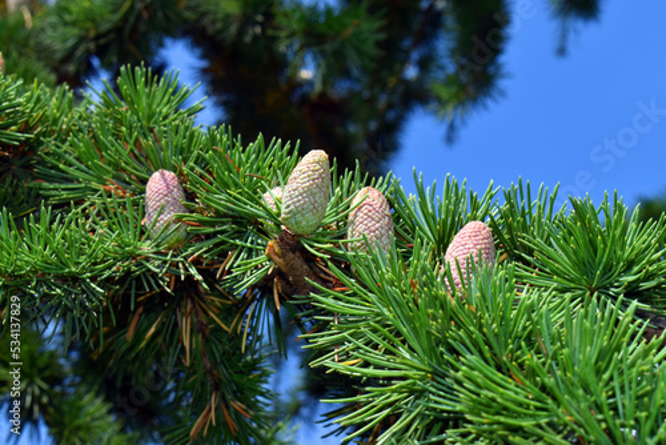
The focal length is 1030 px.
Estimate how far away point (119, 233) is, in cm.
51.3
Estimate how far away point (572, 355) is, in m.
0.41
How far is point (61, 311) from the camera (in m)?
0.51
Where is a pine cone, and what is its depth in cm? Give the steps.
Location: (307, 193)
Opposite edges: (296, 233), (319, 149)
Size in the image = √((319 - 296)² + (233 - 149)²) = 87 px
Physical size ≈ 4.1 cm
Distance from the camera = focal length · physical size / size in the image = 1030 · 4.1 / 87 = 48.5 cm
